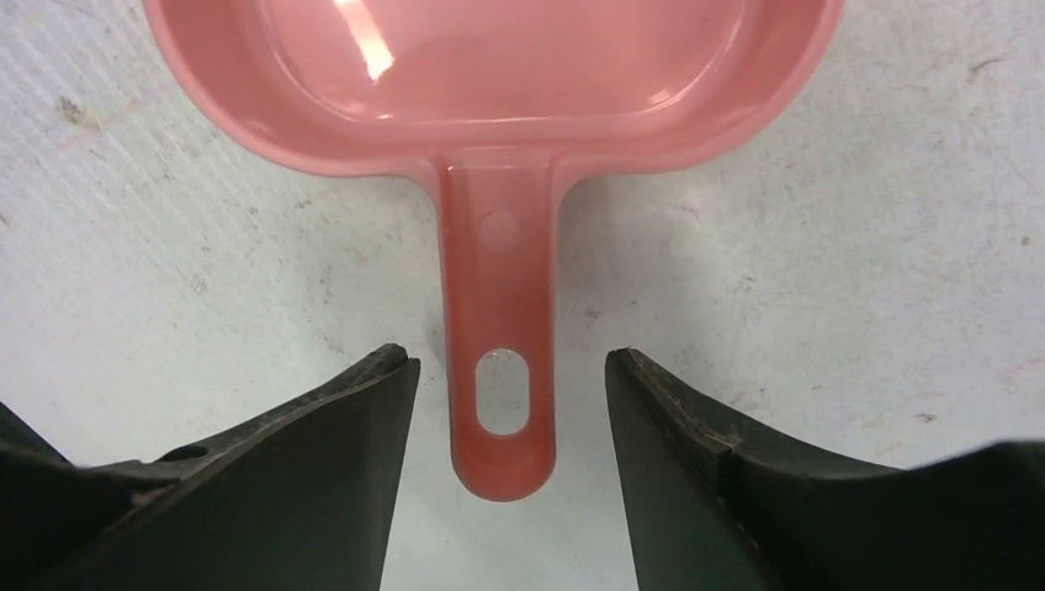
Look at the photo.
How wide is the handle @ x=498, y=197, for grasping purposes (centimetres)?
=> 2.5 cm
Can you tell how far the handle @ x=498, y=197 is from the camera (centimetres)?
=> 11.5 cm
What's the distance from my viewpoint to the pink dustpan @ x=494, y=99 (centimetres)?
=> 13.6 cm
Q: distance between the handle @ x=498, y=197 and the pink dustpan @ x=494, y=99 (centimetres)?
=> 3.6 cm
